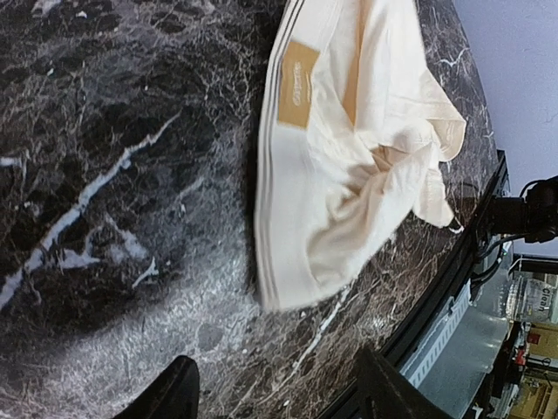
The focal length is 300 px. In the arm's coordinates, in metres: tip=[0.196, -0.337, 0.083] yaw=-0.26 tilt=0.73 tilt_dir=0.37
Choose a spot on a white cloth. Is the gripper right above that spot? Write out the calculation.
White cloth: pixel (342, 178)
Where the gripper would land: (199, 311)
Error right in the image ≈ 0.093 m
Error up in the image ≈ 0.072 m
Image right, in the arm's axes = (cos(yaw), sin(yaw)) = (cos(-0.26), sin(-0.26)) = (0.966, -0.257)
Image up, in the arm's axes = (-sin(yaw), cos(yaw)) = (0.257, 0.966)
Move = error right × image right + error up × image up = 0.093 × (0.966, -0.257) + 0.072 × (0.257, 0.966) = (0.108, 0.046) m
Goal = tip + move = (0.196, -0.337) + (0.108, 0.046) = (0.304, -0.291) m
Distance to move = √(0.108² + 0.046²) = 0.117 m
Lined up (within 0.02 m)? 0.117 ≥ 0.02, so no
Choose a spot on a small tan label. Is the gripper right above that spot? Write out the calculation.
Small tan label: pixel (299, 60)
Where the gripper would land: (199, 311)
Error right in the image ≈ 0.052 m
Error up in the image ≈ 0.139 m
Image right, in the arm's axes = (cos(yaw), sin(yaw)) = (cos(-0.26), sin(-0.26)) = (0.966, -0.257)
Image up, in the arm's axes = (-sin(yaw), cos(yaw)) = (0.257, 0.966)
Move = error right × image right + error up × image up = 0.052 × (0.966, -0.257) + 0.139 × (0.257, 0.966) = (0.086, 0.121) m
Goal = tip + move = (0.196, -0.337) + (0.086, 0.121) = (0.282, -0.216) m
Distance to move = √(0.086² + 0.121²) = 0.148 m
Lined up (within 0.02 m)? 0.148 ≥ 0.02, so no
